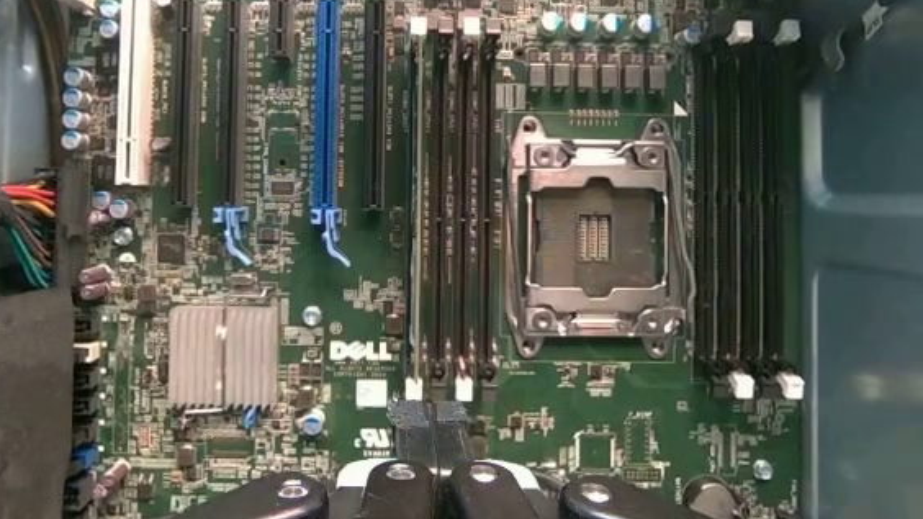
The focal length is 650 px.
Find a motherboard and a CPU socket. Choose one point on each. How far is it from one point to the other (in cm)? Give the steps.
Motherboard: at (462, 153), depth ≈ 28.1 cm
CPU socket: at (589, 202), depth ≈ 27.8 cm
Difference in the image plane ≈ 5.9 cm
Depth difference = 28.1 - 27.8 = 0.3 cm
Straight-line distance = √(difference in the image plane² + depth difference²) = √(5.9² + 0.3²) = 5.9 cm
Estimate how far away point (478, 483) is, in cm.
9.5
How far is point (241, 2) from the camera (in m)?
0.274
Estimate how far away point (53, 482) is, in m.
0.242
